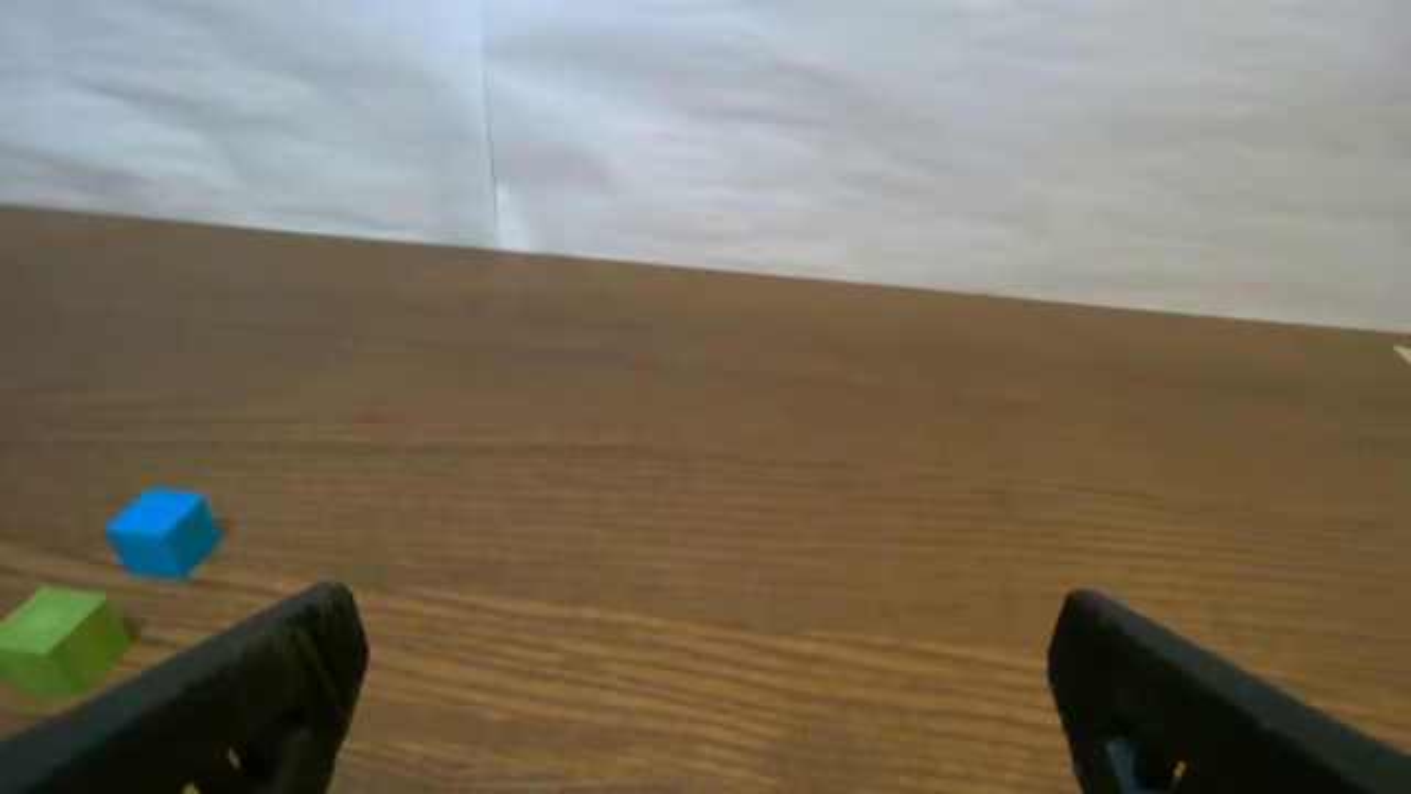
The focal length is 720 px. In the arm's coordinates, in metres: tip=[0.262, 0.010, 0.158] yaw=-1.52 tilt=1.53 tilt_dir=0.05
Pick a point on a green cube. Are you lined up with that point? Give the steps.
Green cube: pixel (67, 640)
Spot straight below the gripper: below the image
Offset right in the image ≈ -0.220 m
Offset up in the image ≈ 0.102 m
Image right, in the arm's axes = (cos(yaw), sin(yaw)) = (cos(-1.52), sin(-1.52)) = (0.051, -0.999)
Image up, in the arm's axes = (-sin(yaw), cos(yaw)) = (0.999, 0.051)
Move = offset right × image right + offset up × image up = -0.220 × (0.051, -0.999) + 0.102 × (0.999, 0.051) = (0.091, 0.225) m
Goal = tip + move = (0.262, 0.010) + (0.091, 0.225) = (0.353, 0.235) m
Length of the move = √(0.091² + 0.225²) = 0.243 m
Lined up (within 0.02 m)? 0.243 ≥ 0.02, so no
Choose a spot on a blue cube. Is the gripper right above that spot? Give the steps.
Blue cube: pixel (164, 532)
Spot straight below the gripper: below the image
Offset right in the image ≈ -0.220 m
Offset up in the image ≈ 0.156 m
Image right, in the arm's axes = (cos(yaw), sin(yaw)) = (cos(-1.52), sin(-1.52)) = (0.051, -0.999)
Image up, in the arm's axes = (-sin(yaw), cos(yaw)) = (0.999, 0.051)
Move = offset right × image right + offset up × image up = -0.220 × (0.051, -0.999) + 0.156 × (0.999, 0.051) = (0.145, 0.228) m
Goal = tip + move = (0.262, 0.010) + (0.145, 0.228) = (0.407, 0.238) m
Length of the move = √(0.145² + 0.228²) = 0.270 m
Lined up (within 0.02 m)? 0.270 ≥ 0.02, so no
